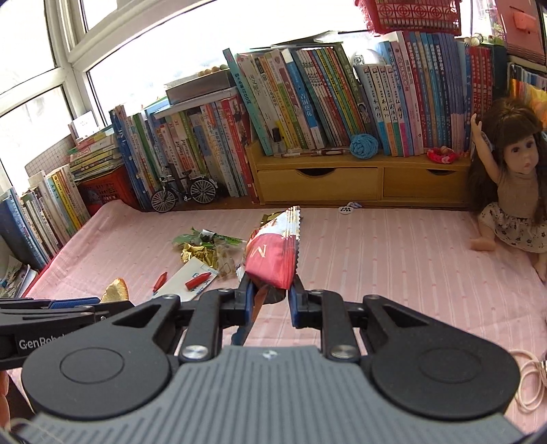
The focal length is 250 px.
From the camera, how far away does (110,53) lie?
600mm

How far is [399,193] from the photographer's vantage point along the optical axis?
0.438 m

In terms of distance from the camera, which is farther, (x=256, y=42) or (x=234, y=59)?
(x=256, y=42)

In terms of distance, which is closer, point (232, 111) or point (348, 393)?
point (348, 393)

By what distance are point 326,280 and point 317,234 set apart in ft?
0.330

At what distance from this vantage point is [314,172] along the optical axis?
47.2cm

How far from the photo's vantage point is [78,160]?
597mm

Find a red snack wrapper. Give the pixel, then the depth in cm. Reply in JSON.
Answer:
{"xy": [274, 256], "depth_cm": 12.6}

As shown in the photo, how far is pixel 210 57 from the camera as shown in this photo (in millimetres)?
644

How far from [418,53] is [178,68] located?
27.36 inches

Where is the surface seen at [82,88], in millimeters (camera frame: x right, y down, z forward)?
(-728, -502, 693)

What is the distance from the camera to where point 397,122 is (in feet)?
1.229

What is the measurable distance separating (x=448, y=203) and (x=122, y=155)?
736 mm

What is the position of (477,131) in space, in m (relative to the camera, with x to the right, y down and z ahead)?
(0.307, -0.128, 0.269)

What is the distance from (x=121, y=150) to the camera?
0.543m

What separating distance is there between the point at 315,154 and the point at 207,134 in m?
0.238

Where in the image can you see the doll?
(513, 191)

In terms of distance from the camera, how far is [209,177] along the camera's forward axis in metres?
0.578

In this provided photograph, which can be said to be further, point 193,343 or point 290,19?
point 290,19
